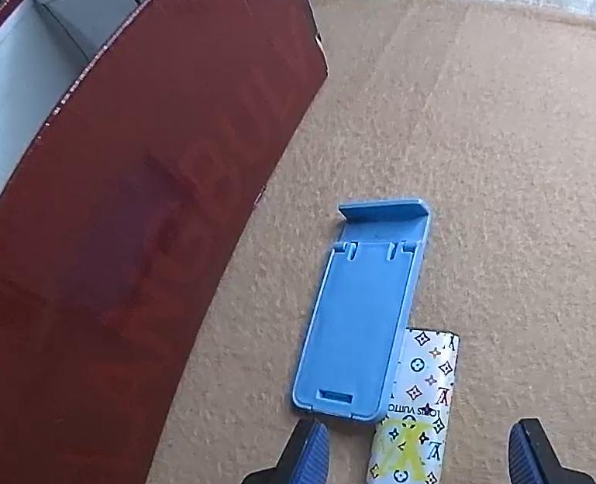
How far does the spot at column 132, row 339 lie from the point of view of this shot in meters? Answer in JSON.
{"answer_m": 0.156}
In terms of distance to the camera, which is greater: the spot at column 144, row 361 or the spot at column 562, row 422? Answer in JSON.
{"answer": "spot at column 144, row 361"}
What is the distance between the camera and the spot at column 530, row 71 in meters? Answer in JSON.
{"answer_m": 0.196}
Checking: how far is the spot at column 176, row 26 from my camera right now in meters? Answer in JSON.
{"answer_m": 0.139}
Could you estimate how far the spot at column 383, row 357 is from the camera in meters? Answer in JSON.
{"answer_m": 0.147}
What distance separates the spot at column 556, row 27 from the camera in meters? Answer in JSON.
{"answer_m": 0.205}
